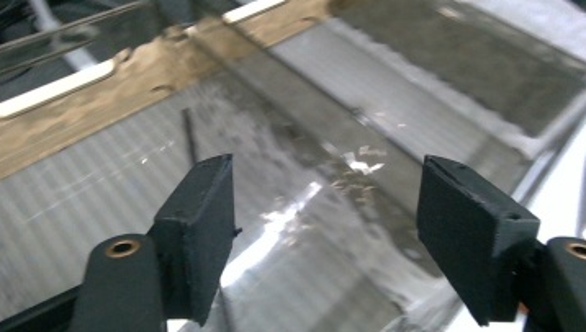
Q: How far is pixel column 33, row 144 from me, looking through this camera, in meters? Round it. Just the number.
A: 0.25
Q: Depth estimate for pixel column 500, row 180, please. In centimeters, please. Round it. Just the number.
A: 28
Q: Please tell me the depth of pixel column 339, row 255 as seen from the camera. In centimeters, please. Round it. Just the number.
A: 23
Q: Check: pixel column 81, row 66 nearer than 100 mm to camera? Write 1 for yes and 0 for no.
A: 0
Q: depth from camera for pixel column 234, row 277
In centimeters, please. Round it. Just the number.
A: 21
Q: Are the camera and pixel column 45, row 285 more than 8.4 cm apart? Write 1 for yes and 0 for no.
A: 1
